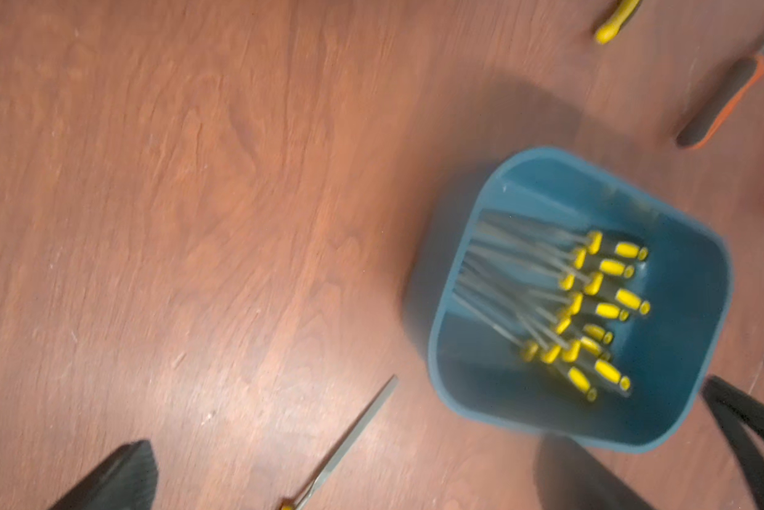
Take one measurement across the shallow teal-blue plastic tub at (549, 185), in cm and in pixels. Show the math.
Actual size ≈ 16.6 cm
Opposite edges: (518, 428), (613, 176)
Size in the image = √((613 - 518)² + (428 - 176)²) = 269 px
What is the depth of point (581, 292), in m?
0.348
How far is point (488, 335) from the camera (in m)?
0.332
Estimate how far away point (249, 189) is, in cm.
26.6
